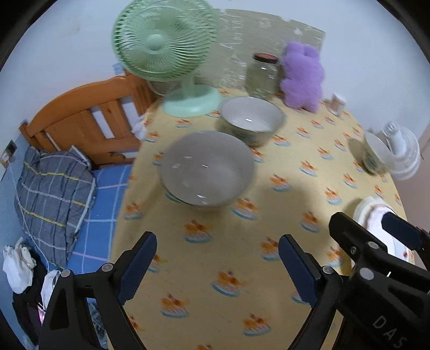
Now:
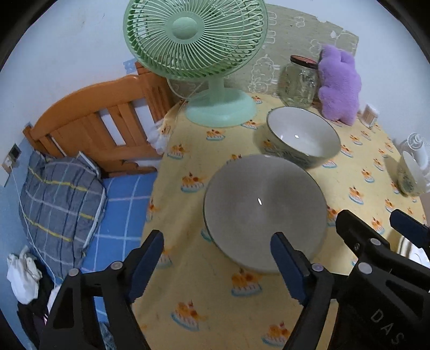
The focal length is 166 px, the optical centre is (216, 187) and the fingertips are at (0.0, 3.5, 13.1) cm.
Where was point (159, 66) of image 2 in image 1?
[138, 71]
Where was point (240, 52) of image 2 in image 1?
[199, 56]
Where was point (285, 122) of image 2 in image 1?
[239, 109]
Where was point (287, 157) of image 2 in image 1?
[232, 134]
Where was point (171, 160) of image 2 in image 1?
[147, 144]
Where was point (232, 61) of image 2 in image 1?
[194, 64]
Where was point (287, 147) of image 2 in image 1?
[233, 127]
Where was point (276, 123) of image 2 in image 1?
[229, 110]
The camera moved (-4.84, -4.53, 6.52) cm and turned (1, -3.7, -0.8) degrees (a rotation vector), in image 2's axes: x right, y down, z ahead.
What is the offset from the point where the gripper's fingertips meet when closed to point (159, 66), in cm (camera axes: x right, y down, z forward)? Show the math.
Match in image 1: (138, 71)
Lens distortion: too large to triangulate
Depth by eye ≈ 19.9 cm
Right of the camera ≈ -9.1 cm
Down from the camera ≈ -19.2 cm
Offset = (right, down, depth) − fingertips = (-9.1, -19.2, 19.9) − (0.0, 3.5, 13.1) = (-9.1, -22.7, 6.8) cm
Between the fingers? no
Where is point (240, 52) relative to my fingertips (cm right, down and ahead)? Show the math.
Match in image 1: (199, 56)
Lens distortion: too large to triangulate
Depth by eye ≈ 17.5 cm
Right of the camera ≈ 3.3 cm
Down from the camera ≈ -19.3 cm
Offset = (right, down, depth) − fingertips = (3.3, -19.3, 17.5) − (0.0, 3.5, 13.1) = (3.3, -22.8, 4.4) cm
Between the fingers? no
